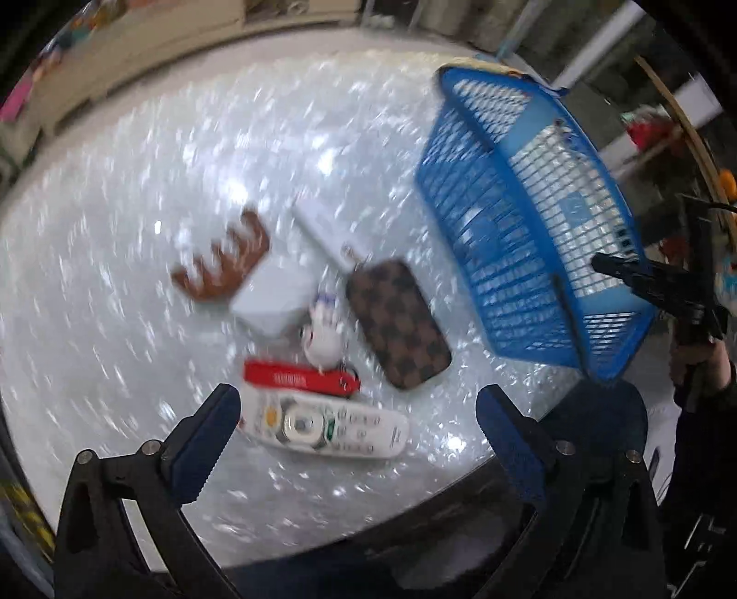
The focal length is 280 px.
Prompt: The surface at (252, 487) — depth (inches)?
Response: 7.8 inches.

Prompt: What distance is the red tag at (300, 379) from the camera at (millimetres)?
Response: 204 millimetres.

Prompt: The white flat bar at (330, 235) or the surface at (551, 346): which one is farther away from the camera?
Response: The white flat bar at (330, 235).

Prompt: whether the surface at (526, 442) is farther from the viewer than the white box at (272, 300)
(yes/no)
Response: No.

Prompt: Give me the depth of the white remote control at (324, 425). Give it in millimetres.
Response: 197 millimetres.

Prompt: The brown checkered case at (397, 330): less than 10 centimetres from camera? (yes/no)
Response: No.

